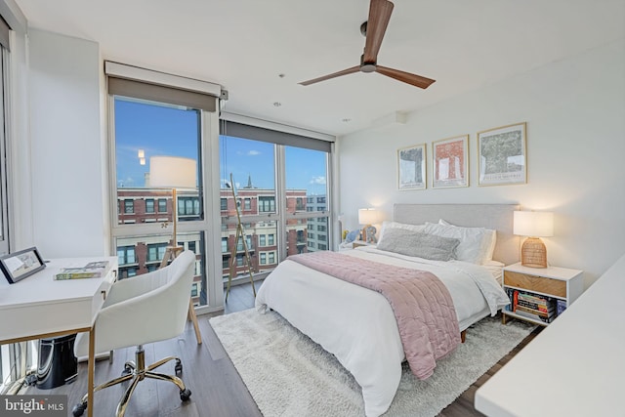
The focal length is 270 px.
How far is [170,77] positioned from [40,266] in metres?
2.06

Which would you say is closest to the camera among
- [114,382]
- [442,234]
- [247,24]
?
[114,382]

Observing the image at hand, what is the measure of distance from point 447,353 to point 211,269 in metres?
2.57

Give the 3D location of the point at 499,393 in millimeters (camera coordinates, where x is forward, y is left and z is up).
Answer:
(506, -347, -342)

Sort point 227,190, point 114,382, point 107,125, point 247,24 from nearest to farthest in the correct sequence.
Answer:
point 114,382 → point 247,24 → point 107,125 → point 227,190

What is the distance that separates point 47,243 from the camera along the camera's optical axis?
2.13m

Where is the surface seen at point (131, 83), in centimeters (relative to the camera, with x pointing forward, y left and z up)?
(272, 181, 125)

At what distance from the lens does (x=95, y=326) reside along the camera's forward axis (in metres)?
1.47

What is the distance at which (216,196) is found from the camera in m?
3.28

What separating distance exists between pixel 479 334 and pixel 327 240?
3223 mm

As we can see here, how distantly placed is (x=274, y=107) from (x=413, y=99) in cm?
187

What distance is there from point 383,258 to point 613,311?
223 centimetres

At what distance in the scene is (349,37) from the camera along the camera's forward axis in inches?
88.4

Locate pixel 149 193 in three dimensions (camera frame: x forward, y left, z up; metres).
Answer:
(3.01, 1.79, 0.16)

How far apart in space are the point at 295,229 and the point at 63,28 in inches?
147

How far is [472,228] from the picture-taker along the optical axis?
10.8ft

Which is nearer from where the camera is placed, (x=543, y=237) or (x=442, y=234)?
(x=543, y=237)

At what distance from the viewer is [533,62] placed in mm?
2711

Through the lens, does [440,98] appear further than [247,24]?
Yes

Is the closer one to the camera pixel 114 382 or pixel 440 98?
pixel 114 382

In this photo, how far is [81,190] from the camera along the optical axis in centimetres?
225

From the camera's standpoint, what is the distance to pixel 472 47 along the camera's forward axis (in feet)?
7.88

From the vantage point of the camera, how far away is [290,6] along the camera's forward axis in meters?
1.90
